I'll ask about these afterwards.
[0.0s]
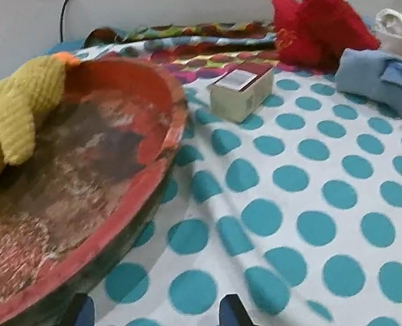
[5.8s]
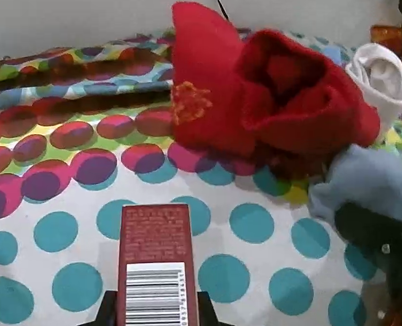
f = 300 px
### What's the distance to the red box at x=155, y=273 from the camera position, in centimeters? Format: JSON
{"value_cm": 9.8}

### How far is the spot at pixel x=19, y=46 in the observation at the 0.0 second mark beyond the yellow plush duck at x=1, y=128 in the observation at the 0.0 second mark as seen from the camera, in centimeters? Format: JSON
{"value_cm": 24.5}

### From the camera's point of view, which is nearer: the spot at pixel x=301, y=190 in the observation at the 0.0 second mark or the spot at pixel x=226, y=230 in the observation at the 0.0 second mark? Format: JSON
{"value": "spot at pixel x=226, y=230 in the observation at the 0.0 second mark"}

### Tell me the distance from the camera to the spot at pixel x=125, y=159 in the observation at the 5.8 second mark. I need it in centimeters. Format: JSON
{"value_cm": 17.3}

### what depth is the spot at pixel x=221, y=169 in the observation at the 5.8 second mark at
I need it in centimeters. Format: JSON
{"value_cm": 17.5}

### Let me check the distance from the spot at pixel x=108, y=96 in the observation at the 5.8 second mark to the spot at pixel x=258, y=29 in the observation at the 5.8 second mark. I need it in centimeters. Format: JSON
{"value_cm": 21.1}

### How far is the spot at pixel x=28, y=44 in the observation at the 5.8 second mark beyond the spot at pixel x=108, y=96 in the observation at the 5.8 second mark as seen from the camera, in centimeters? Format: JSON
{"value_cm": 4.3}

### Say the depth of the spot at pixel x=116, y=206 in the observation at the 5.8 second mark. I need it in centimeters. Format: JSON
{"value_cm": 14.9}

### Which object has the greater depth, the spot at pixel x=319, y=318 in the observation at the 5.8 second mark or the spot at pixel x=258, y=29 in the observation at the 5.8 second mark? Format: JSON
{"value": "spot at pixel x=258, y=29 in the observation at the 5.8 second mark"}

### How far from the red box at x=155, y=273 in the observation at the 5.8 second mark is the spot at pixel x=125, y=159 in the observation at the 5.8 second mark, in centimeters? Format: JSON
{"value_cm": 8.9}

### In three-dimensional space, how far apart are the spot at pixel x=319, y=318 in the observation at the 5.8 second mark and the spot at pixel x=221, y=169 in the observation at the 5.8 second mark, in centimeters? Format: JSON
{"value_cm": 9.8}

